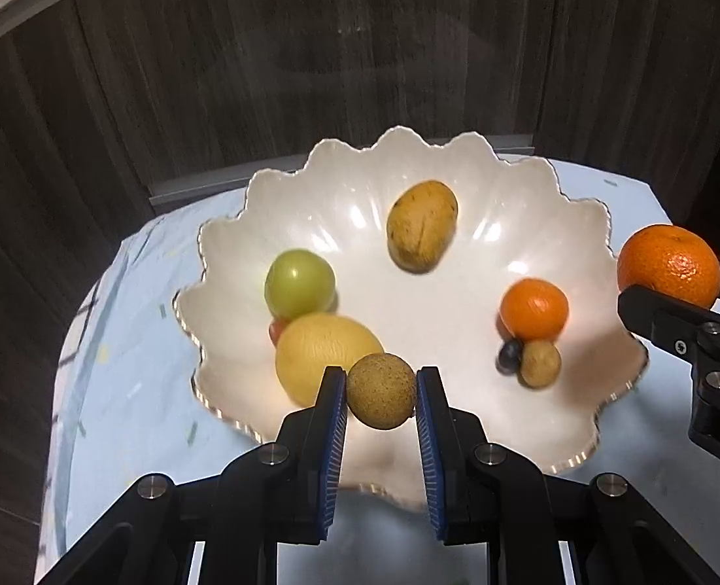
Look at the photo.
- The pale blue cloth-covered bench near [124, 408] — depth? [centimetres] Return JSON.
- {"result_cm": 24.3}
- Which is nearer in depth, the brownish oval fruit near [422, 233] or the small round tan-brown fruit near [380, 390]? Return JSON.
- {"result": "small round tan-brown fruit"}
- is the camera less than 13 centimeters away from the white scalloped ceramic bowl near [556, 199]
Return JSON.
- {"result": false}
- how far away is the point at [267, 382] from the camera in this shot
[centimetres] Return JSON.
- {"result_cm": 23.5}
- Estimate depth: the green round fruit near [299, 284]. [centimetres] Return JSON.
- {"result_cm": 24.9}
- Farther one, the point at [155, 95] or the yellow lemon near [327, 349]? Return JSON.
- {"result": "point at [155, 95]"}
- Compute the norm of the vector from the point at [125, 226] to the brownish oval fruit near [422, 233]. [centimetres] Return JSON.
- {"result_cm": 51.7}
